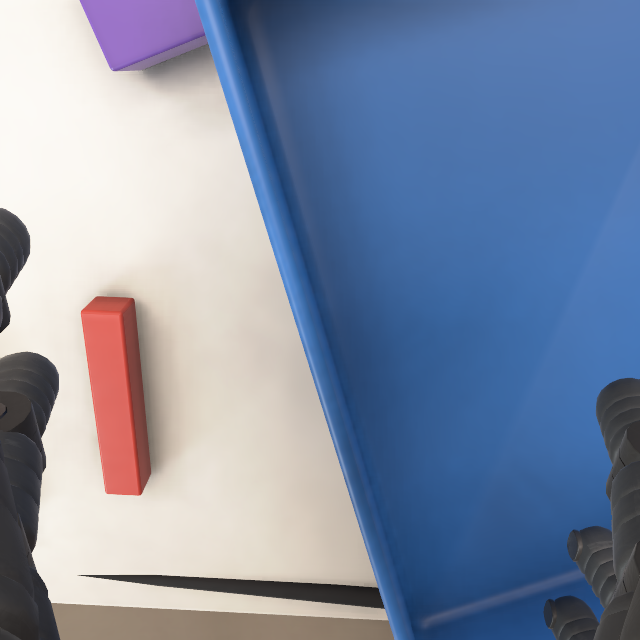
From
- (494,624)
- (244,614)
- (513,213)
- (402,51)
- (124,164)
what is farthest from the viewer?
(244,614)

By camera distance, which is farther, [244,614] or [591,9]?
[244,614]

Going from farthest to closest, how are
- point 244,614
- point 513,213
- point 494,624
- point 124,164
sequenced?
1. point 244,614
2. point 494,624
3. point 124,164
4. point 513,213

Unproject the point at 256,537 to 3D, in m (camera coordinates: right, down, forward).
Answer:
(-0.046, 0.157, 0.421)

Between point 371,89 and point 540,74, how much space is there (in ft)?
0.256

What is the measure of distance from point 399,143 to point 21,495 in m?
0.217

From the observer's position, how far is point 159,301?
349 mm

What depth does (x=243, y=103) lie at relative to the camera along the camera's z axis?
142 mm

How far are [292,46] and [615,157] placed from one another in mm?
162

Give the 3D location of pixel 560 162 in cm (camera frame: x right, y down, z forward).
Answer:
(11.5, -7.5, 28.0)

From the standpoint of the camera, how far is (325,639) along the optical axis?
49.62 inches

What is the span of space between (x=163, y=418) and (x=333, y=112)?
0.742 ft

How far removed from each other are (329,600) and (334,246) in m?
0.288

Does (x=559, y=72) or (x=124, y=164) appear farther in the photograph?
(x=124, y=164)

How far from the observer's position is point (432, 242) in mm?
285

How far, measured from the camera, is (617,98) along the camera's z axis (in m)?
0.273

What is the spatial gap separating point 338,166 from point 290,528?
10.49 inches

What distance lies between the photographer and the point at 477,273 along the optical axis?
0.293 metres

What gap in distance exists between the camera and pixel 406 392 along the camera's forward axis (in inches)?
12.19

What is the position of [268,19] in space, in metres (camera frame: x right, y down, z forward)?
(-0.022, -0.126, 0.246)

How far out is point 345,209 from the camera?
275mm

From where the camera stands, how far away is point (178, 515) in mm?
415
